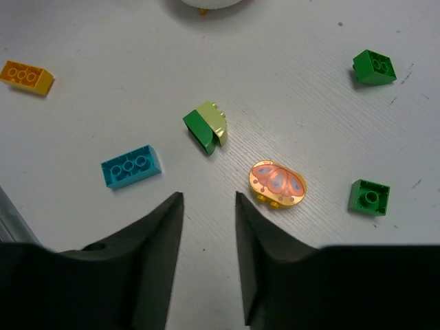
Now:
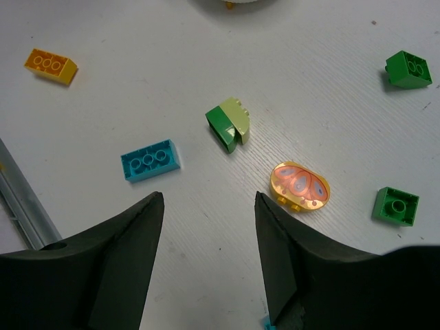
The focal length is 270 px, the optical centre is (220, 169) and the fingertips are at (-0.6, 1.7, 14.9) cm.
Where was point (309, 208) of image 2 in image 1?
[287, 204]
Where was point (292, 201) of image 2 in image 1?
[271, 198]
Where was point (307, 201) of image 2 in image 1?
[285, 197]
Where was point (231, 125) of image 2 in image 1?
[208, 128]
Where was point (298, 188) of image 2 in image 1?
[276, 186]
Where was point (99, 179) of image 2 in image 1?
[80, 188]
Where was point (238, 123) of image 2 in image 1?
[215, 125]
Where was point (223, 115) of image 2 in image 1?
[200, 119]
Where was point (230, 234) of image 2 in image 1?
[213, 234]
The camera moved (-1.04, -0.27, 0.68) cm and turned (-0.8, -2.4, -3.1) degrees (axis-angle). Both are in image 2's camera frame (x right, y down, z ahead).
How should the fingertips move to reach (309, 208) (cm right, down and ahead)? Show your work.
In image 1: (287, 204)
Lens distortion: small
Corrected for the turn = (287, 204) rotated by (0.8, 2.4, 3.1) degrees = (297, 204)
Disparity in x = 297 - 309 = -12 px
Pixels from centre = 297 - 220 = 77 px
Depth = (focal length · move right - pixels from centre · move ahead) / disparity = (270 · (-1.04) - 77 · 0.68) / (-12) = (-280.8 - 52.36) / (-12) = -333.16 / (-12) = 27.8 cm
Right of the camera = (x - centre x) · depth / focal length = (309 - 220) · 27.8 / 270 = 9.2 cm
Down from the camera = (y - centre y) · depth / focal length = (208 - 169) · 27.8 / 270 = 4.0 cm
From the fingertips = (right, down, depth) - fingertips = (9.2, 4.0, 27.8) - (-0.6, 1.7, 14.9) = (9.8, 2.3, 12.9) cm
Between the fingers? no
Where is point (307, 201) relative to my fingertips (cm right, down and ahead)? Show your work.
In image 1: (285, 197)
Lens distortion: small
Corrected for the turn = (285, 197) rotated by (0.8, 2.4, 3.1) degrees = (295, 197)
Disparity in x = 295 - 307 = -12 px
Pixels from centre = 295 - 220 = 75 px
Depth = (focal length · move right - pixels from centre · move ahead) / disparity = (270 · (-1.04) - 75 · 0.68) / (-12) = (-280.8 - 51) / (-12) = -331.8 / (-12) = 27.7 cm
Right of the camera = (x - centre x) · depth / focal length = (307 - 220) · 27.7 / 270 = 8.9 cm
Down from the camera = (y - centre y) · depth / focal length = (201 - 169) · 27.7 / 270 = 3.3 cm
From the fingertips = (right, down, depth) - fingertips = (8.9, 3.3, 27.7) - (-0.6, 1.7, 14.9) = (9.5, 1.6, 12.8) cm
Between the fingers? no
